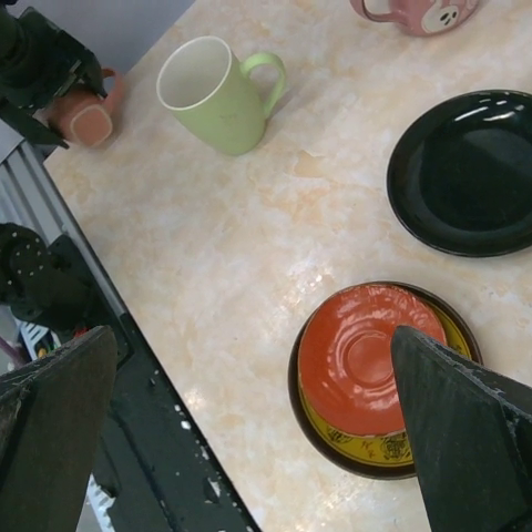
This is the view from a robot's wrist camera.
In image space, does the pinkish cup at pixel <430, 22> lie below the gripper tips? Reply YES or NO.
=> NO
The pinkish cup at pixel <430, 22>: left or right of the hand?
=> right
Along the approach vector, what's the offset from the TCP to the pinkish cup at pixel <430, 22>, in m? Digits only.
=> 0.385
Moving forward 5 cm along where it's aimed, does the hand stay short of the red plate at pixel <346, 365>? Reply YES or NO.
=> YES
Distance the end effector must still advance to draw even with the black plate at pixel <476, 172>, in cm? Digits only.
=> 23.9
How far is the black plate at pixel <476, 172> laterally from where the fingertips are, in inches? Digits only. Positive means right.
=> +7.1
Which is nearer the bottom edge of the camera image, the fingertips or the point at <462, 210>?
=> the fingertips
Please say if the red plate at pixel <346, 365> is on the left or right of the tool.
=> right
